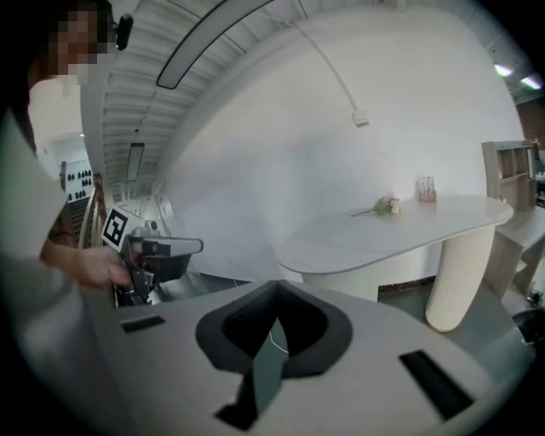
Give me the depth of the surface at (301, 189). 947 mm
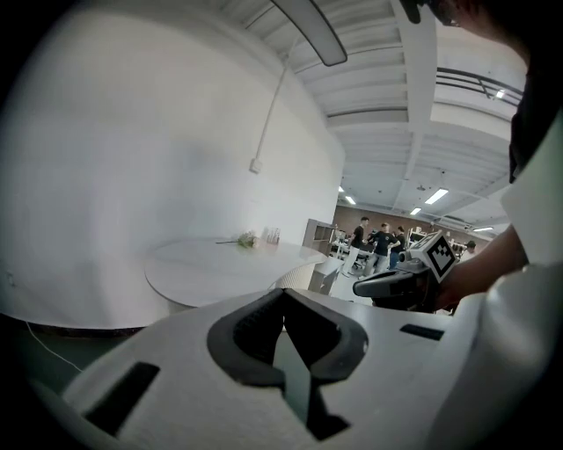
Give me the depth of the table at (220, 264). 544 mm
